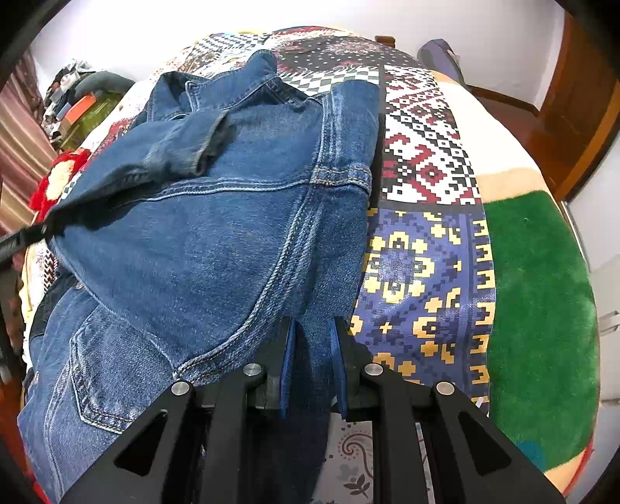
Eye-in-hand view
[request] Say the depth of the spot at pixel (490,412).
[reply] ~7.3 cm
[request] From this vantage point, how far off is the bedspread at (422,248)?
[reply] ~12.5 cm
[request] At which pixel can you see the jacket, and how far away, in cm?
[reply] (217,233), 13.2 cm
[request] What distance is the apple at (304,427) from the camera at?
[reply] Not in the image
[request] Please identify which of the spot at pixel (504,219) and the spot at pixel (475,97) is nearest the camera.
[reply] The spot at pixel (504,219)
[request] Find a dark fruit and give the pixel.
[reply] No dark fruit in this image
